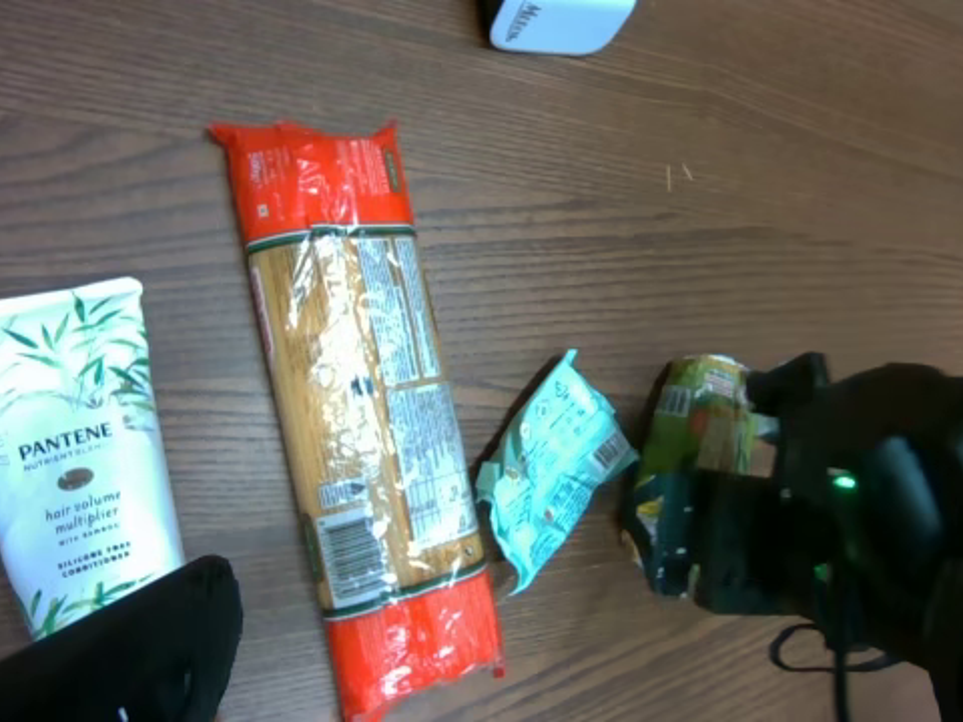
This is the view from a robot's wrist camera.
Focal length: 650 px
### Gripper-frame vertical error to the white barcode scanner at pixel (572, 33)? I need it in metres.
0.079 m up

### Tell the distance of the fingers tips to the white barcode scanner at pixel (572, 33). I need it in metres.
around 0.401 m

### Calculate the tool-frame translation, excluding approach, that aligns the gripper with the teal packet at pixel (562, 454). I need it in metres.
0.005 m left and 0.140 m down

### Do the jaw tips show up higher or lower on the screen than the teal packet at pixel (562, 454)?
lower

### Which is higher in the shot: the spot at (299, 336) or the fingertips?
the spot at (299, 336)

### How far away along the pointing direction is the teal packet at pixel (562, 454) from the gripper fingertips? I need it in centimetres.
around 24.3 cm

